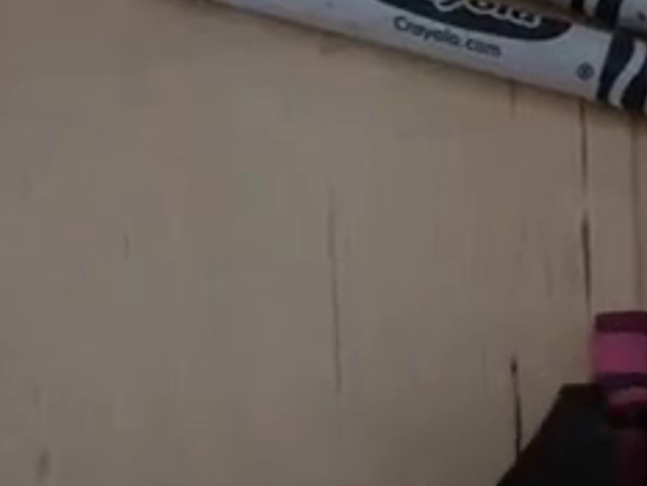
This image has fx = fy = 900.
- How far does the camera sit from pixel (120, 320)?
- 4.0 inches
- Judge whether pixel (603, 370) lies more than 8.4 inches away from the camera.
- nope
- please estimate depth for pixel (409, 265)
- 3.8 inches
- Range to pixel (315, 70)?
- 4.0 inches
- What's the z-distance of pixel (234, 118) from the camera?
- 4.0 inches
- how far away is pixel (515, 373) from the camera in this shot
- 3.6 inches
- Give me the depth of pixel (251, 317).
- 3.9 inches
- Calculate the distance from pixel (234, 118) to pixel (603, 370).
- 1.9 inches
